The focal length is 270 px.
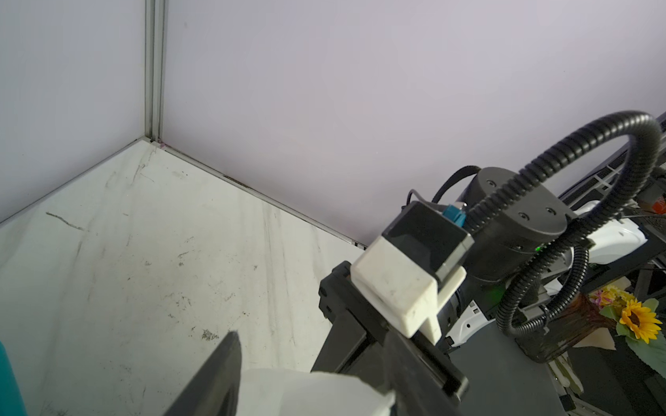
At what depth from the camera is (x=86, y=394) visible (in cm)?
34.0

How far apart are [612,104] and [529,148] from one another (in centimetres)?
14.2

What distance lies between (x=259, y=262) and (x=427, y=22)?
562 mm

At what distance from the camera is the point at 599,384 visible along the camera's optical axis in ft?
2.52

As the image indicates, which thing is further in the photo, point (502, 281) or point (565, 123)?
point (565, 123)

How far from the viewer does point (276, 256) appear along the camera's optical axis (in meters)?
0.62

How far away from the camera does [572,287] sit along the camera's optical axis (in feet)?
0.78

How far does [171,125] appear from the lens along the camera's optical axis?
0.70 meters

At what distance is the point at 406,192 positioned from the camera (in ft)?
2.36

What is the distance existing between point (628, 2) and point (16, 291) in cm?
104.1

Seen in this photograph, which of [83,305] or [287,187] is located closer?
[83,305]

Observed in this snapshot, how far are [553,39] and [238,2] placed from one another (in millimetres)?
598

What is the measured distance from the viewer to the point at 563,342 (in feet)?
2.38

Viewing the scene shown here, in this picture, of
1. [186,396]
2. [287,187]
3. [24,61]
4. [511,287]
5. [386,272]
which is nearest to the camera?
[186,396]

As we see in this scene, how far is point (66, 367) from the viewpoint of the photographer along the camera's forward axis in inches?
13.61

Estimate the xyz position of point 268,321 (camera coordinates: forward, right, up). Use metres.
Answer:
(0.515, -0.126, -0.203)

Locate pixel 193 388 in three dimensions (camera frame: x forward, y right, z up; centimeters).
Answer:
(6.8, -3.6, -4.3)

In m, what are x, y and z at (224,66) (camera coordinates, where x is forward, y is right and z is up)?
(0.592, -0.254, 0.308)

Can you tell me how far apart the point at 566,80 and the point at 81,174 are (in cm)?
100.4

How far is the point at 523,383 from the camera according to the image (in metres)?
0.70

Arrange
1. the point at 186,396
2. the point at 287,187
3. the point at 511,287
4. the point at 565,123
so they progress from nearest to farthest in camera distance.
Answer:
the point at 186,396 → the point at 511,287 → the point at 565,123 → the point at 287,187

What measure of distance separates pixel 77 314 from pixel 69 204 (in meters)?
0.22

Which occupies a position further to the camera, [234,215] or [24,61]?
[234,215]
